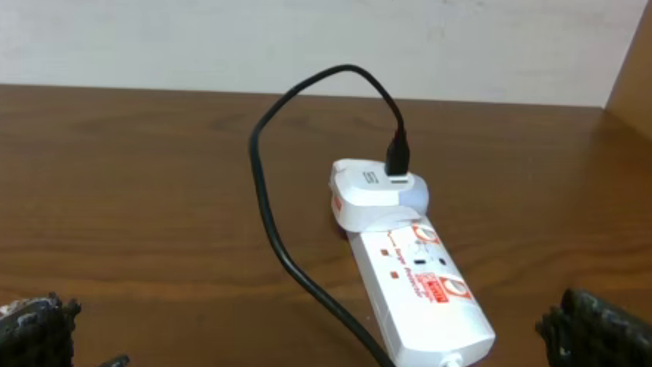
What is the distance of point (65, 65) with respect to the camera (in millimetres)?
550

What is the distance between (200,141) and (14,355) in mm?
431

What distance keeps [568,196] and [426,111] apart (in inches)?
8.14

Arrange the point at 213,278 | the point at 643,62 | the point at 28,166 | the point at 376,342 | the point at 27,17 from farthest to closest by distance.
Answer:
the point at 643,62 > the point at 27,17 > the point at 28,166 > the point at 213,278 > the point at 376,342

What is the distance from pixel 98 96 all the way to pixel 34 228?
0.25m

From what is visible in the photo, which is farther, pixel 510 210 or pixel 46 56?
pixel 46 56

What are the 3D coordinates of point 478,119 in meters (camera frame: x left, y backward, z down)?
(-0.197, -0.631, -0.084)

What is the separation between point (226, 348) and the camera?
0.29 metres

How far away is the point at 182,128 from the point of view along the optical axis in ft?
1.69

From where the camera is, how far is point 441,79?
657mm

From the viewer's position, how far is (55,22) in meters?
0.52

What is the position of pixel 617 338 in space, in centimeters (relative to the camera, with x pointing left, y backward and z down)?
(-4.5, -7.7, 2.4)

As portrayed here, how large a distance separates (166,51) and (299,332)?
403 mm

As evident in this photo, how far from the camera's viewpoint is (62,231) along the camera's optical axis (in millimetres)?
355

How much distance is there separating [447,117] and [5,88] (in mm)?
547

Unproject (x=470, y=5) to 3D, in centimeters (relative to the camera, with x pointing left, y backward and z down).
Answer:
(-18.2, -60.6, -22.5)

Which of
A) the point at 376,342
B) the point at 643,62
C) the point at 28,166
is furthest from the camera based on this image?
the point at 643,62

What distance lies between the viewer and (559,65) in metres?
0.68

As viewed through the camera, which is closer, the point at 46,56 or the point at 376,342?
the point at 376,342

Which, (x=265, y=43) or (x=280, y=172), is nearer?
(x=280, y=172)

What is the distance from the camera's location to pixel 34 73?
547 millimetres

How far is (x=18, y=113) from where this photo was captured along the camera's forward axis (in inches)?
19.73

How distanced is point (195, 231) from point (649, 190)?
1.548 ft
